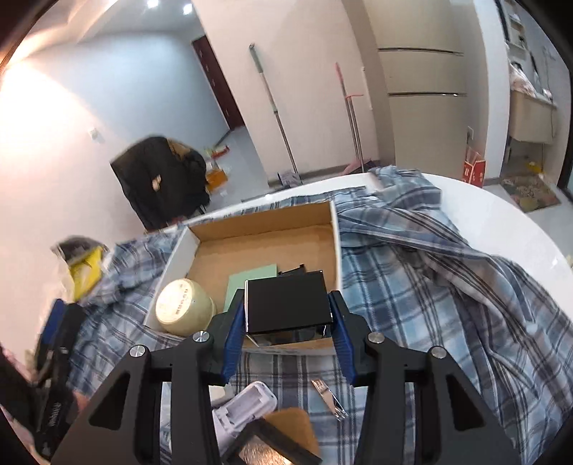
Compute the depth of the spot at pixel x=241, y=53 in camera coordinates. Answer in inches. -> 42.8 inches
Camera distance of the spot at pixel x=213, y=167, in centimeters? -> 221.3 centimeters
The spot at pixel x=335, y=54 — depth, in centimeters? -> 105.2 centimeters
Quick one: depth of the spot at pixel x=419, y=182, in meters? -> 0.266 meters
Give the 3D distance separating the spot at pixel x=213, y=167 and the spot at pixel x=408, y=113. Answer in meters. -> 1.951 meters
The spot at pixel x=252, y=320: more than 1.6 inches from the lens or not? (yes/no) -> Yes
